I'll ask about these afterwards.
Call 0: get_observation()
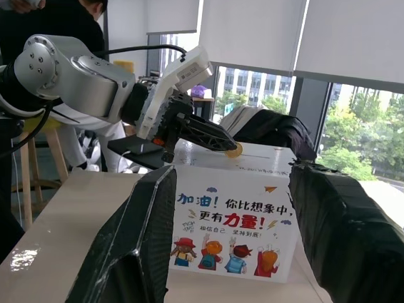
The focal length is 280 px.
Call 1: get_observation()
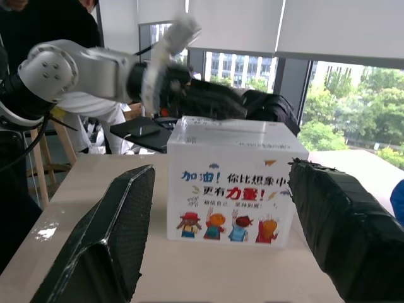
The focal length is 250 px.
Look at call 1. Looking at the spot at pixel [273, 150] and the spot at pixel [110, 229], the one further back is the spot at pixel [273, 150].
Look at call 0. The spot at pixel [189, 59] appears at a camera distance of 28.1 cm.
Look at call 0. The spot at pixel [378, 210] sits 6.4 cm from the camera.
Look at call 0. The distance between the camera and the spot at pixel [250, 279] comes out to 35.1 cm.
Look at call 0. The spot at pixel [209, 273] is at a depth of 35.6 cm.
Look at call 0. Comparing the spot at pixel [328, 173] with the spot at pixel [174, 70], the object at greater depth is the spot at pixel [174, 70].
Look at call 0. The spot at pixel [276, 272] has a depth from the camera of 34.7 cm.
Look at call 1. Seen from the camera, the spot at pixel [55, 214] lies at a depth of 38.8 cm.
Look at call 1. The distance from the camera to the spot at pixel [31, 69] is 28.0 cm.
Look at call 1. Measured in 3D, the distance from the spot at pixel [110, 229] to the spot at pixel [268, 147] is 26.4 cm.
